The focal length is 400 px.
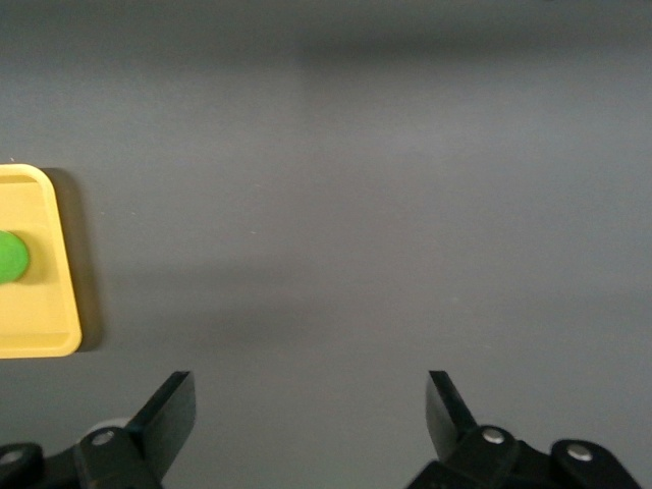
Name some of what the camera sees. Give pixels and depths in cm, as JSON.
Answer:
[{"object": "tray", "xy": [53, 311], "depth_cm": 56.4}, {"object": "apple", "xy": [10, 257], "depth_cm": 51.6}]

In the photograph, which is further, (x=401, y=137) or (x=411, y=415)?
(x=411, y=415)

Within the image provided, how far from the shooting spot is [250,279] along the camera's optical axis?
1.804 feet

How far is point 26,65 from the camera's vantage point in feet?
1.650

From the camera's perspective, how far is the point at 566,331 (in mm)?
554

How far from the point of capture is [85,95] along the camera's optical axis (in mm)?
508

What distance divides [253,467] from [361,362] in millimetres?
244

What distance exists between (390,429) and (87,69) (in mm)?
651

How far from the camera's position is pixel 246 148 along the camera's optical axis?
0.516 m

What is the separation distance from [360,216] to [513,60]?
273 millimetres

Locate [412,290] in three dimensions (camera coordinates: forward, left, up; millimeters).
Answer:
(548, -116, -62)

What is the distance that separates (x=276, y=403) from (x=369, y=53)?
0.503 m

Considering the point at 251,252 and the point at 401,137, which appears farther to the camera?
the point at 251,252

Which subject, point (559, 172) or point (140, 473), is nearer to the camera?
point (140, 473)

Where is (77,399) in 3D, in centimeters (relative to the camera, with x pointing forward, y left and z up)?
(59.4, 38.1, -23.4)

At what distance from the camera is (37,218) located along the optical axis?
53.8 cm

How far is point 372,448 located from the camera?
598 mm

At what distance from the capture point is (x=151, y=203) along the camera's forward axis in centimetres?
53.3
